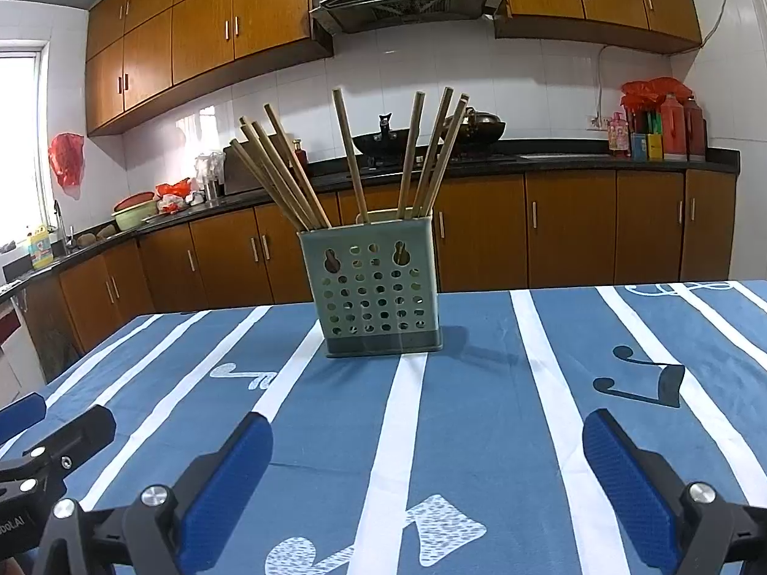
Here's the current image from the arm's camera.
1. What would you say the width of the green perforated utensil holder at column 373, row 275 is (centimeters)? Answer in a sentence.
That'd be about 13 cm.
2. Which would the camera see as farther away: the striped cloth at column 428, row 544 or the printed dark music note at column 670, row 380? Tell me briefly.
Farther: the printed dark music note
